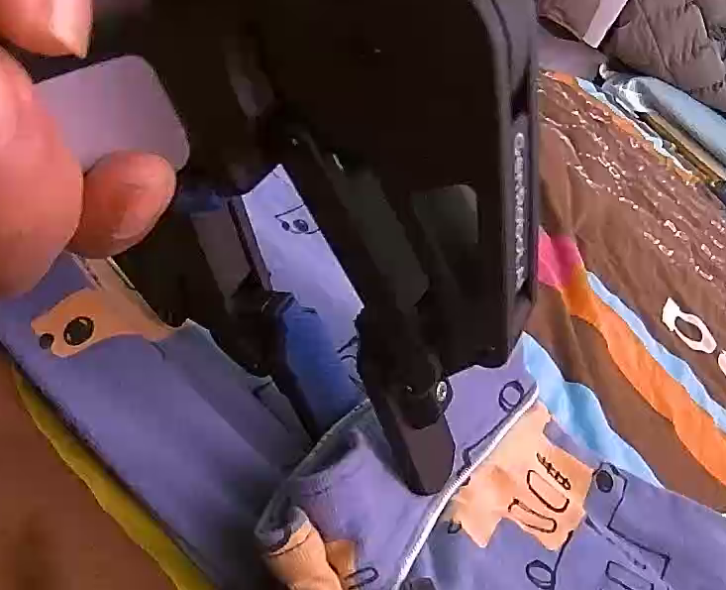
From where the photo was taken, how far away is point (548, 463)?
236 millimetres

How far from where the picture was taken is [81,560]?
11.6 cm

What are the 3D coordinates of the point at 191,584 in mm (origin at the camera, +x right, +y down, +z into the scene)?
(-32, 53, 128)

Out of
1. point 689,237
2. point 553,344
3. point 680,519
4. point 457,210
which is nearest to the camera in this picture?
point 457,210

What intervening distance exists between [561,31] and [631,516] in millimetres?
1249

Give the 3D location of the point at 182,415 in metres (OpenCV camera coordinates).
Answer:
(-0.039, 0.026, 0.156)

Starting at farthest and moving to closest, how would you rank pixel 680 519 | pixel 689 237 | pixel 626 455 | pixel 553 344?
pixel 689 237 > pixel 553 344 > pixel 626 455 > pixel 680 519

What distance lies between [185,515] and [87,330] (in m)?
0.050

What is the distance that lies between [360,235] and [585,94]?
1179mm

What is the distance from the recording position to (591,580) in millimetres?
198

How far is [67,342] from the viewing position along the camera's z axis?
15.4cm

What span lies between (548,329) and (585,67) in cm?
116.3

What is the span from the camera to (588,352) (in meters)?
0.348

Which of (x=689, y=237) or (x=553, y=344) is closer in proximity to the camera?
(x=553, y=344)

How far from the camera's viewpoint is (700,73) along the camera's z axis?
1.280m

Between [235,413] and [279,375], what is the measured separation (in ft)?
0.055

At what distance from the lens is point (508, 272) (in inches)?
4.81

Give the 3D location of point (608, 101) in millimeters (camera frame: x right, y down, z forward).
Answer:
(451, -372, 1296)

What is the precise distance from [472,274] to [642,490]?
6.28 inches

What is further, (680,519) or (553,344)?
(553,344)

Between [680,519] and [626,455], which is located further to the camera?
[626,455]

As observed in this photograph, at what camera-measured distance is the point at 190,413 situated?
158 mm

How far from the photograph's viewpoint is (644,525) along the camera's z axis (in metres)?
0.229
